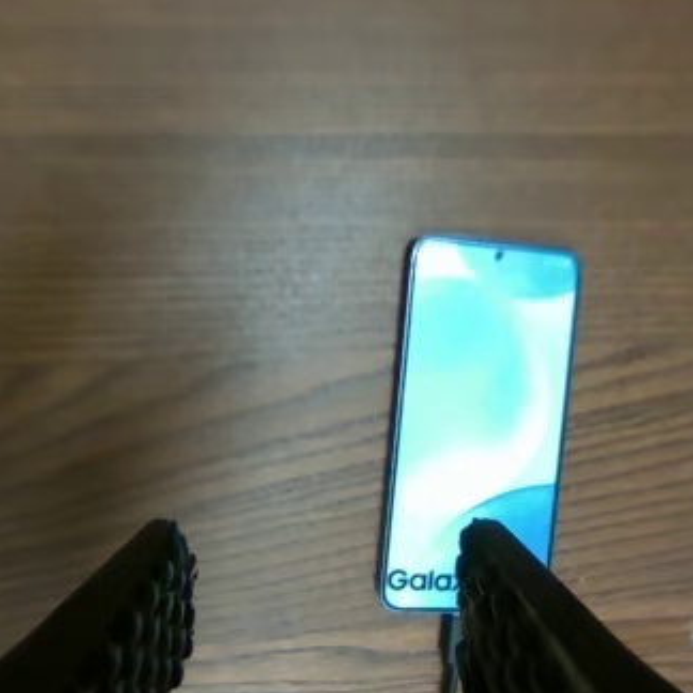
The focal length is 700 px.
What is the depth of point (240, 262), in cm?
28.0
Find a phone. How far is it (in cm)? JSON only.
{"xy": [486, 347], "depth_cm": 29.0}
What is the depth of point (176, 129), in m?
0.273
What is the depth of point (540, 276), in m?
0.291
